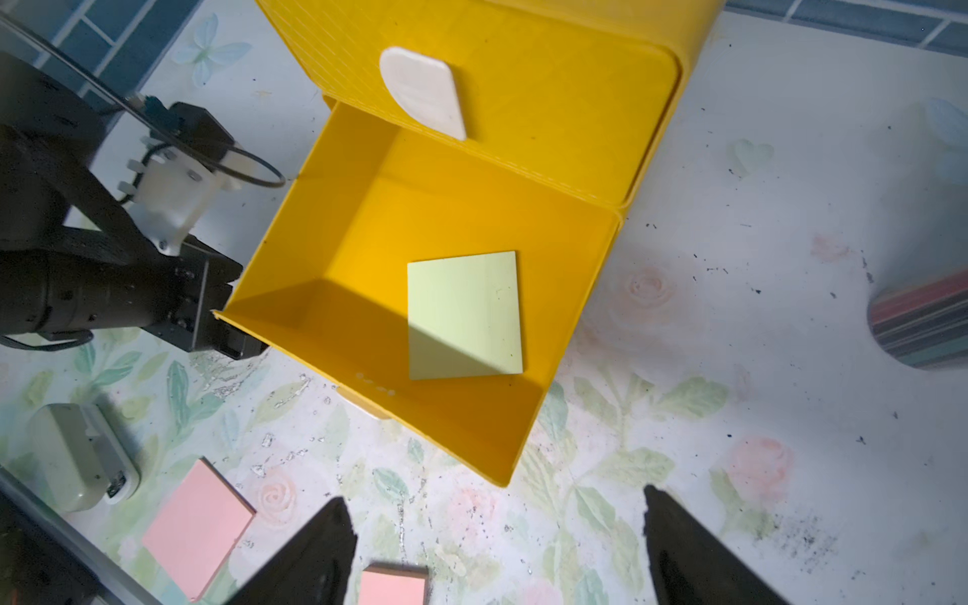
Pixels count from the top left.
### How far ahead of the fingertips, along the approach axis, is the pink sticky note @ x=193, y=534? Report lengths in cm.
about 12.1 centimetres

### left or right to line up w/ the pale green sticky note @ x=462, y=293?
left

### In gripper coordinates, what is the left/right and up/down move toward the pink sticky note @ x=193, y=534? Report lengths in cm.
left 26.2 centimetres and down 20.7 centimetres

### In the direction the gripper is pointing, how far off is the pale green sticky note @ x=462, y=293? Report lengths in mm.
about 149 millimetres

